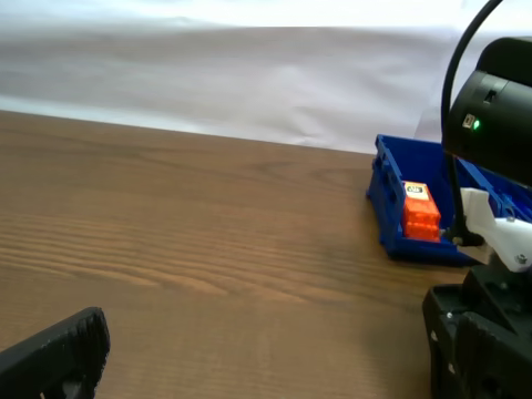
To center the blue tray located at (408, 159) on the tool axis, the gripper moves 6.1 inches to the right and 3.6 inches down.
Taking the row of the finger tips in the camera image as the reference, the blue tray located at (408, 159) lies above it.
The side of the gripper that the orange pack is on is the right.
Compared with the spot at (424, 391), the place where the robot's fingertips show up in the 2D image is higher.
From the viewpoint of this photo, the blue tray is 19.1 inches away.
